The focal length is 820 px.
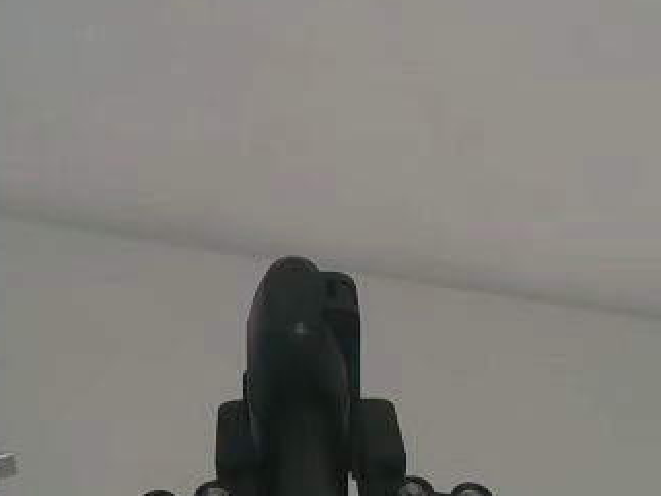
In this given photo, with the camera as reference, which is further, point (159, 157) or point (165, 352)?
point (159, 157)

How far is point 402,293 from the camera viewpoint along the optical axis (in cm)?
56.5

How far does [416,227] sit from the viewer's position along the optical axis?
22.91 inches

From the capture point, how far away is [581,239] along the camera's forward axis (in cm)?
55.4

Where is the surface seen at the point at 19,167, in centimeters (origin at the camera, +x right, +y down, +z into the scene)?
(-25.6, -6.6, 65.4)

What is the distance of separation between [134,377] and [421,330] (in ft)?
0.593

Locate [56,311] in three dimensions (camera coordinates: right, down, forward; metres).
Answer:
(-0.179, 0.042, 0.518)

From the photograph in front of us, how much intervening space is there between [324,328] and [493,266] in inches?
17.26

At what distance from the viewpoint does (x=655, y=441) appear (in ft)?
1.397

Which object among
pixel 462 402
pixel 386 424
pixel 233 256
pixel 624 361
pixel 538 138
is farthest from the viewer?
pixel 233 256

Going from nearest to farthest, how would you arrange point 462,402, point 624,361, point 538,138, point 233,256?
point 462,402
point 624,361
point 538,138
point 233,256

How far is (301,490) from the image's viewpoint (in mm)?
158

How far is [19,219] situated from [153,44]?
196 mm

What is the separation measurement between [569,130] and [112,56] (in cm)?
32.5

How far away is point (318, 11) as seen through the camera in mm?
538

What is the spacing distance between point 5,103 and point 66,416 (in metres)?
0.319

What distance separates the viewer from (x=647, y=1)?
1.592ft

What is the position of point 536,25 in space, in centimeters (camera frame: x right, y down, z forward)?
(12.5, -13.6, 50.6)

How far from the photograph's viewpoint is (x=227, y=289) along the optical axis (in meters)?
0.560

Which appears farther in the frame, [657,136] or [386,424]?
[657,136]

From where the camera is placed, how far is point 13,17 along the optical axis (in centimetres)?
60.0

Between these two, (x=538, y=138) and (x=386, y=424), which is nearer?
(x=386, y=424)
